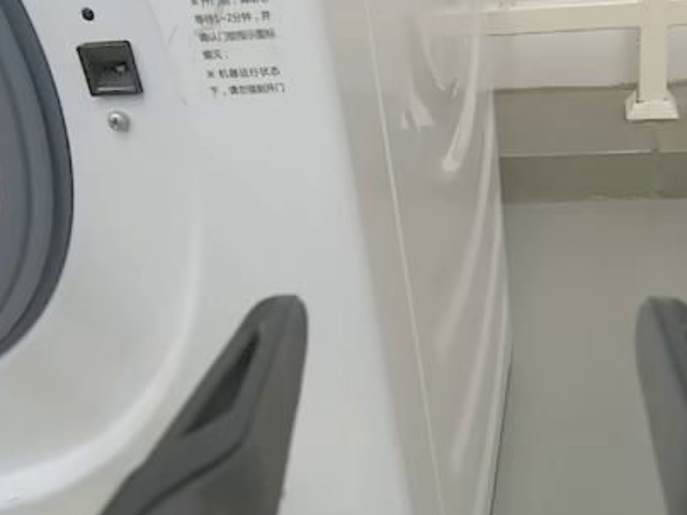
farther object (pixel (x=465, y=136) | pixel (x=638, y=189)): pixel (x=638, y=189)
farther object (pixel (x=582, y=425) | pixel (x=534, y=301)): pixel (x=534, y=301)
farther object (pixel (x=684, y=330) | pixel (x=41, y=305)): pixel (x=41, y=305)
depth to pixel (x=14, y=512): 485 mm
